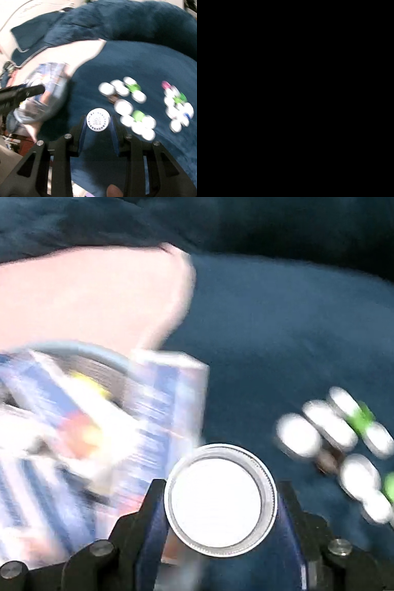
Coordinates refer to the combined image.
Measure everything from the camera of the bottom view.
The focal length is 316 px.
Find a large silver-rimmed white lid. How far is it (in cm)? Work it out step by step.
Position in the image: (221, 502)
Edge pixels: (181, 461), (261, 542)
Apparent size = sqrt((261 - 181)^2 + (542 - 461)^2) = 114 px
True size: about 4.3 cm
Depth = focal length * true size / apparent size = 316 * 4.3 / 114 = 11.9 cm
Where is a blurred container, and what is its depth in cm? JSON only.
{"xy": [56, 437], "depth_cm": 18.7}
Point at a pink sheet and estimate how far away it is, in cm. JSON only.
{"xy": [31, 298], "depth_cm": 38.5}
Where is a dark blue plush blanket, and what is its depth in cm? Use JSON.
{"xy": [355, 334], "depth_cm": 45.9}
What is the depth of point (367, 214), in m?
0.470
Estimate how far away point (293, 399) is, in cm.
35.9
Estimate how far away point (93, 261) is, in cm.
46.2
